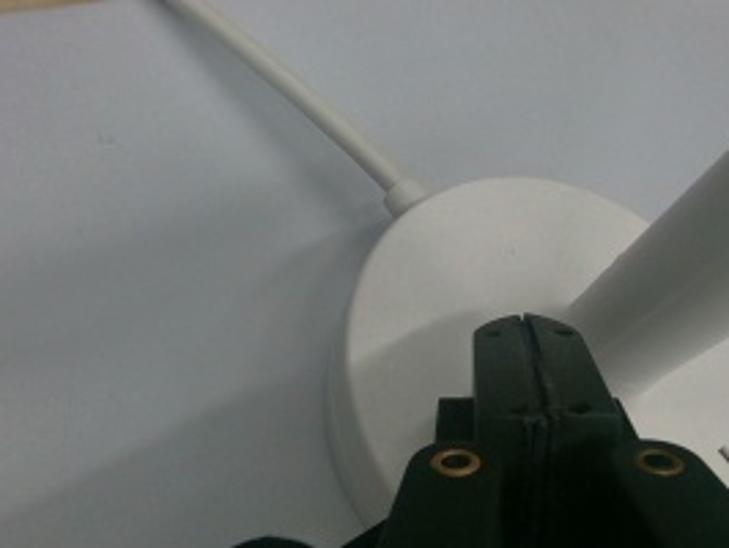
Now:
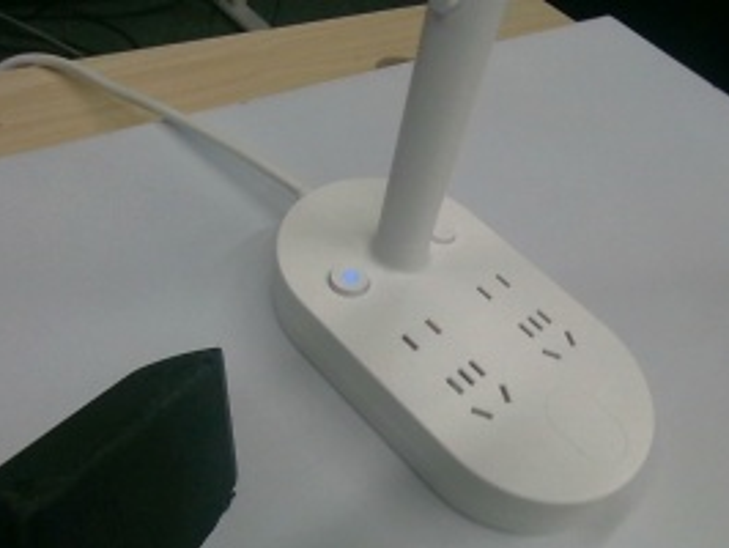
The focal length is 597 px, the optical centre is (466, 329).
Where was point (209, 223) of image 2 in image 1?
[218, 216]
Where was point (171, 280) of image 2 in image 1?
[125, 340]
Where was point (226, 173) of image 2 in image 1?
[260, 116]
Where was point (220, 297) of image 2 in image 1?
[218, 386]
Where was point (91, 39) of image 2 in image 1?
out of view
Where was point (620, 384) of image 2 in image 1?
out of view
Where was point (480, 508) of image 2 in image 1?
out of view
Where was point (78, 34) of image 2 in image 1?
out of view
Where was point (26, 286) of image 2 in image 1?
out of view
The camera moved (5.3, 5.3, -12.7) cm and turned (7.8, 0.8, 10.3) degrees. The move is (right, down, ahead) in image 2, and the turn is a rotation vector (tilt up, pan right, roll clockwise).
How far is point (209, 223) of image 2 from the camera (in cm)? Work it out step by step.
Same point in image 1: (218, 216)
Lens distortion: small
Without the rotation = (218, 216) rotated by (-7.8, -0.8, -10.3) degrees = (202, 344)
Parallax in y = 344 - 223 = 121 px
Pixels from centre = 344 - 329 = 15 px
Depth = (focal length * move down - pixels from centre * move ahead) / parallax = (597 * 5.3 - 15 * (-12.7)) / 121 = (3164.1 - (-190.5)) / 121 = 3354.6 / 121 = 27.7 cm
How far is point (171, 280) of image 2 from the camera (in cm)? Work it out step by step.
Same point in image 1: (125, 340)
Lens distortion: small
Without the rotation = (125, 340) rotated by (-7.8, -0.8, -10.3) degrees = (122, 486)
Parallax in y = 486 - 280 = 206 px
Pixels from centre = 486 - 329 = 157 px
Depth = (focal length * move down - pixels from centre * move ahead) / parallax = (597 * 5.3 - 157 * (-12.7)) / 206 = (3164.1 - (-1993.9)) / 206 = 5158 / 206 = 25.0 cm
